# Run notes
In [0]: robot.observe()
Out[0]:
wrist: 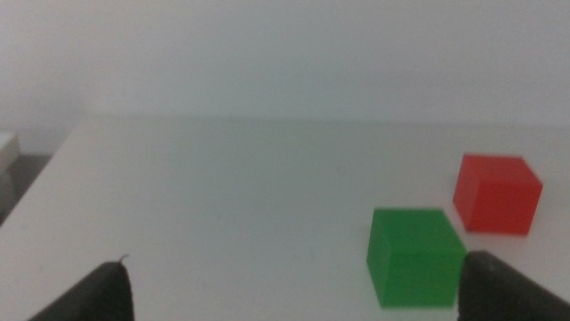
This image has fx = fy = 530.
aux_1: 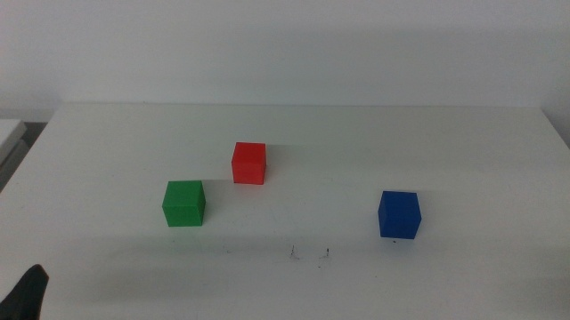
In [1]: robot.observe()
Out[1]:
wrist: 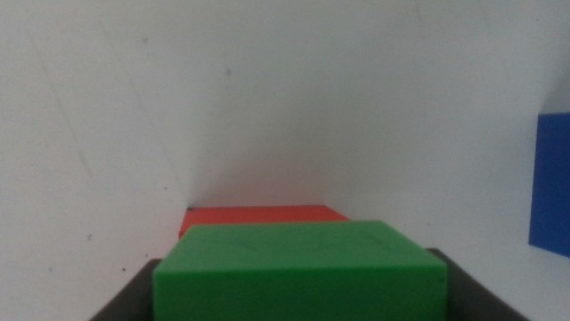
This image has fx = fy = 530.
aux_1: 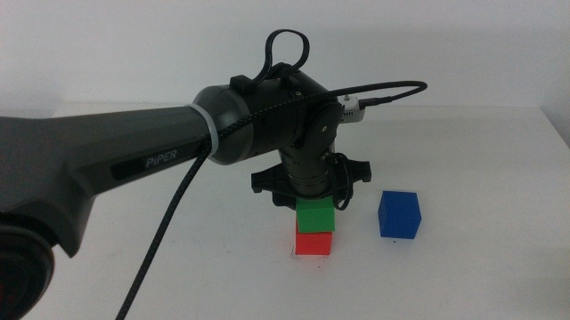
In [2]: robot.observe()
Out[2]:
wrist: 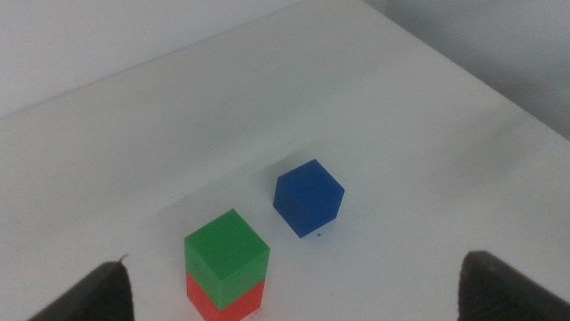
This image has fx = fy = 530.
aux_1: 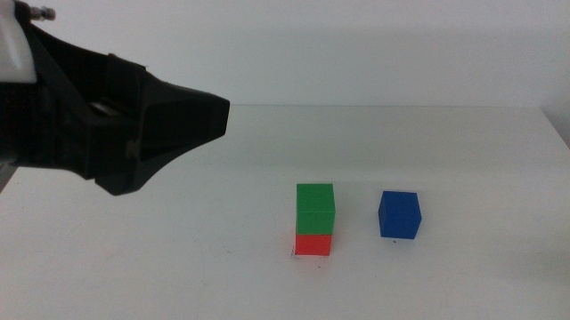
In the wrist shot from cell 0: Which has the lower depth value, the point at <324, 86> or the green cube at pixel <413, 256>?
Closer: the green cube at pixel <413, 256>
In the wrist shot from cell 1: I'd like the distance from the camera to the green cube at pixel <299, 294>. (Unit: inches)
It's about 3.5 in away.
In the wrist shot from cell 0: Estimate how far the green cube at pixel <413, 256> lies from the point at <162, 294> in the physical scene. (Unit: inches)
About 6.8 in, straight-line.
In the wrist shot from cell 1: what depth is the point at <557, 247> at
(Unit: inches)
Close to 7.2 in.
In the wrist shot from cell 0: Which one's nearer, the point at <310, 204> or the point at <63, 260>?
The point at <63, 260> is closest.
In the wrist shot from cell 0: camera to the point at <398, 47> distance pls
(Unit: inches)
I'd say 24.1 in.
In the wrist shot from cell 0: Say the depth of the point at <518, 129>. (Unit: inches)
Roughly 25.5 in from the viewpoint.
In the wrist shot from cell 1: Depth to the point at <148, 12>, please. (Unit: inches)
Around 7.1 in.
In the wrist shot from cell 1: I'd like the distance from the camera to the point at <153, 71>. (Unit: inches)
Somewhere near 7.1 in.
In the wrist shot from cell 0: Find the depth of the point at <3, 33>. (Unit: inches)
Depth: 23.3 in.
